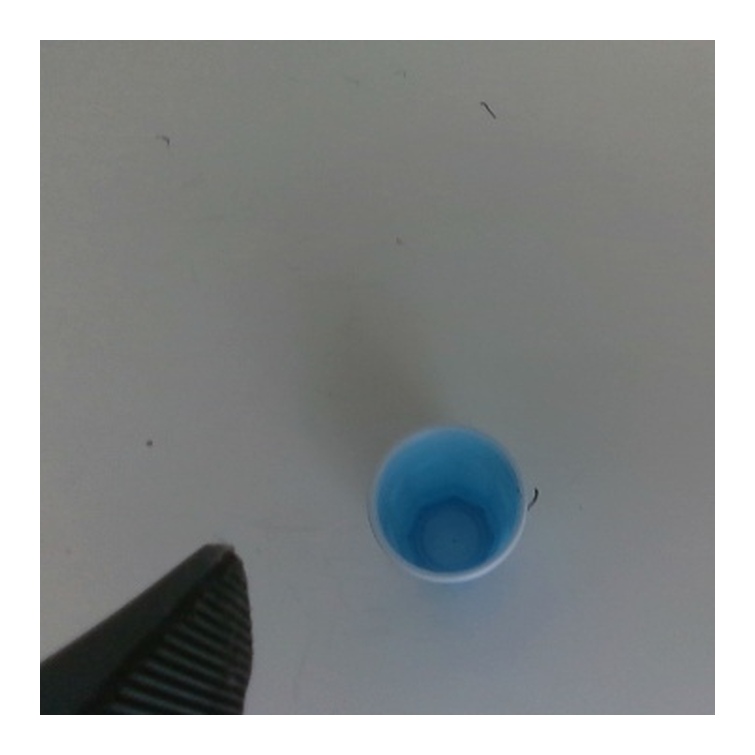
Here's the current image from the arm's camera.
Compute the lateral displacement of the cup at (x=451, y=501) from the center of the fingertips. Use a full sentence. Taken left-right from the claw, the cup at (x=451, y=501) is located 1.5cm to the left.
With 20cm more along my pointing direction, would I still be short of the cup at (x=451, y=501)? Yes
